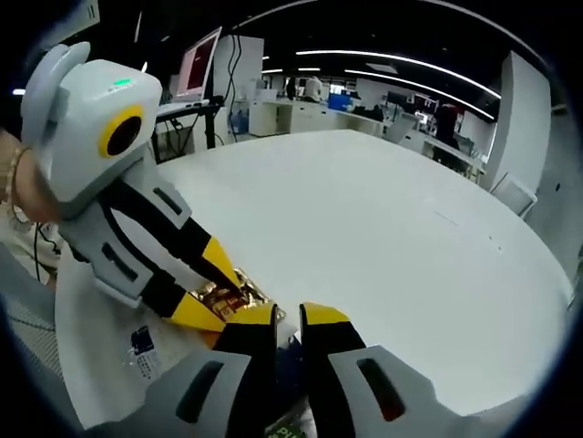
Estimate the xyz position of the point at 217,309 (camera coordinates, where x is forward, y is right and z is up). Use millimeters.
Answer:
(136, -58, -72)

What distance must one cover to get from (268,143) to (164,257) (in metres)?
0.449

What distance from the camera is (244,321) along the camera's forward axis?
0.083 m

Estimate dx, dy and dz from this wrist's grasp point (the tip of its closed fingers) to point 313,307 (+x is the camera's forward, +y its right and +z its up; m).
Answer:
(-0.028, 0.003, 0.007)

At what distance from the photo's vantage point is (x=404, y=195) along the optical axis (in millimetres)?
327

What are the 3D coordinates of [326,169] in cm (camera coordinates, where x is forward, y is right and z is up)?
(38.9, 7.9, 10.6)

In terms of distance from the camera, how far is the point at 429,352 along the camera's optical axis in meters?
0.101

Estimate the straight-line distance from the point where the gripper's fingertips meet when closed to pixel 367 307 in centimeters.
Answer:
6.3

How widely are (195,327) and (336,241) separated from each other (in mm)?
167

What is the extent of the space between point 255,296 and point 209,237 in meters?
0.061

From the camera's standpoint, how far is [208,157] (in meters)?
0.420

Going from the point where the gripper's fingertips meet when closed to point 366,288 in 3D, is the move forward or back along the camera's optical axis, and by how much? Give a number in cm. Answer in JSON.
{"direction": "forward", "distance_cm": 3.4}

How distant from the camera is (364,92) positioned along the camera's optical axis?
407.8 centimetres

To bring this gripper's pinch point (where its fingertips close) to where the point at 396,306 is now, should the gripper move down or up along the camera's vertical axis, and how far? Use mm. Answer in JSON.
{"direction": "down", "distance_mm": 24}

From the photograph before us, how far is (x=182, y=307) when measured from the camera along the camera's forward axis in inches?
3.84

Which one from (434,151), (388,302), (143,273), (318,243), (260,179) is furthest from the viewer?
(434,151)

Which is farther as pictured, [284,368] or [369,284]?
[369,284]

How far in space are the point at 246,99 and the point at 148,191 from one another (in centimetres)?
375.6

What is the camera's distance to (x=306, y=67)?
4.192 m

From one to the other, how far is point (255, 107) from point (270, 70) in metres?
2.506

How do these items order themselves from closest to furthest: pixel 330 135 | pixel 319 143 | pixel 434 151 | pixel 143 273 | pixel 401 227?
1. pixel 143 273
2. pixel 401 227
3. pixel 319 143
4. pixel 330 135
5. pixel 434 151

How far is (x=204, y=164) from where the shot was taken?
15.00 inches

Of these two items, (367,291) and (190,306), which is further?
(367,291)

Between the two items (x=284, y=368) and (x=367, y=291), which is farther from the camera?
(x=367, y=291)

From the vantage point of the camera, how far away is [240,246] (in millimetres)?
197

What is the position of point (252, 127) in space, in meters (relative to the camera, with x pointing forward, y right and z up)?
(3.164, -0.652, 1.669)

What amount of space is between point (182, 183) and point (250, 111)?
337.2 cm
